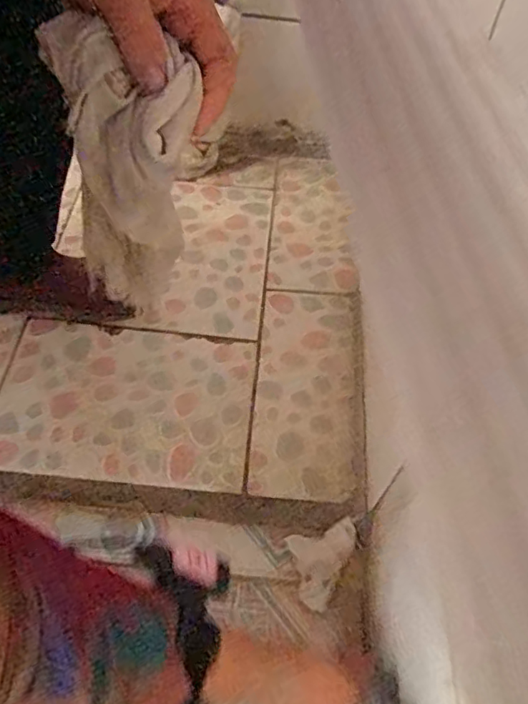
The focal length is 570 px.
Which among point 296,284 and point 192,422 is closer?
point 192,422

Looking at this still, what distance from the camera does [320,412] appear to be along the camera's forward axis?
26.74 inches

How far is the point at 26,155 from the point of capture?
69.7cm

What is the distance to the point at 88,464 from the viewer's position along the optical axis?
2.081 feet

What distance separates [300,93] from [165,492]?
66.4 centimetres

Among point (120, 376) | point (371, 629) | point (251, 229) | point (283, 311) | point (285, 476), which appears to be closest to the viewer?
point (371, 629)

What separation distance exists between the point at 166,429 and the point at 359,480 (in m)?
0.225

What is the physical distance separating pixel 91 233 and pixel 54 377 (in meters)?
0.344

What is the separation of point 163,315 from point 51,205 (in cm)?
19.4

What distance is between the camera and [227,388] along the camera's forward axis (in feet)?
2.296

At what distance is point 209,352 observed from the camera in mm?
731

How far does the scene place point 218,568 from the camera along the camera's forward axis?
428 millimetres

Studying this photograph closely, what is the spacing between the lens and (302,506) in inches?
24.09

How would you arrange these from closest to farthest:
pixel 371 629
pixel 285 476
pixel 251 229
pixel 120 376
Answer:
pixel 371 629 < pixel 285 476 < pixel 120 376 < pixel 251 229

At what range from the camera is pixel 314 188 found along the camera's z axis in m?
0.913

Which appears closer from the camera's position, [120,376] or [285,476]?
[285,476]

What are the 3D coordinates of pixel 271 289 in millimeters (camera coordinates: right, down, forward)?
(10, -87, 799)

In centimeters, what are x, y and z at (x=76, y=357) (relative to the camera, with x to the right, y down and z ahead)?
(-23.2, 0.7, 71.3)

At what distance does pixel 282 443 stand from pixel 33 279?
0.376 meters

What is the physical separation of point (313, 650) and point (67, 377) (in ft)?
1.354

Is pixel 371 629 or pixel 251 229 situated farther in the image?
pixel 251 229

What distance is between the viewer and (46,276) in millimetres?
725

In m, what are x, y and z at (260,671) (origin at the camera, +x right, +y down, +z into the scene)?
(-0.004, 0.289, 0.518)
